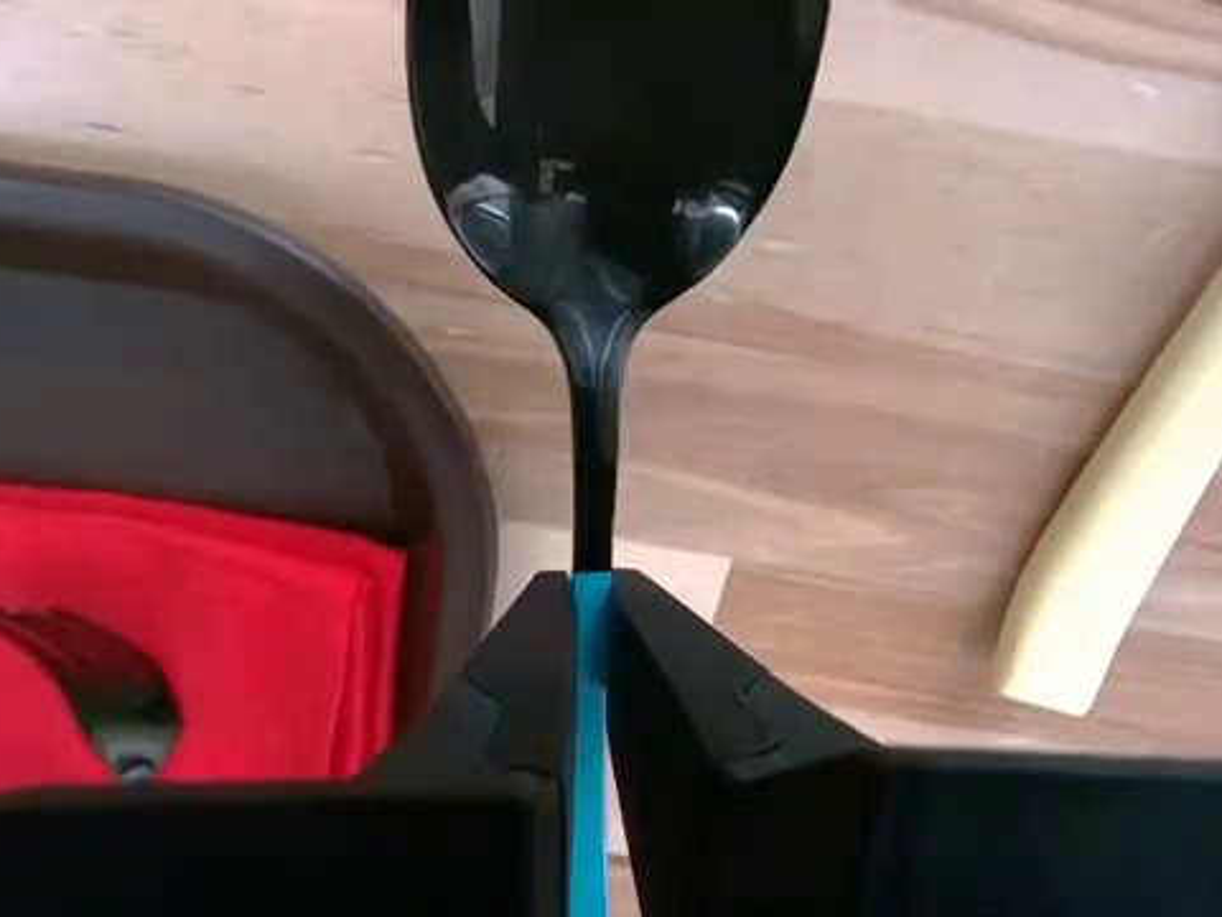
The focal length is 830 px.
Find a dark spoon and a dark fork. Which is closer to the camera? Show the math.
Dark spoon: at (609, 113), depth ≈ 8.5 cm
Dark fork: at (108, 676), depth ≈ 18.3 cm
Compare the depths: 8.5 < 18.3
Answer: dark spoon
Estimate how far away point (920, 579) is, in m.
0.169
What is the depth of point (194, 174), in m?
0.150
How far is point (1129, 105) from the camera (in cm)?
13.3
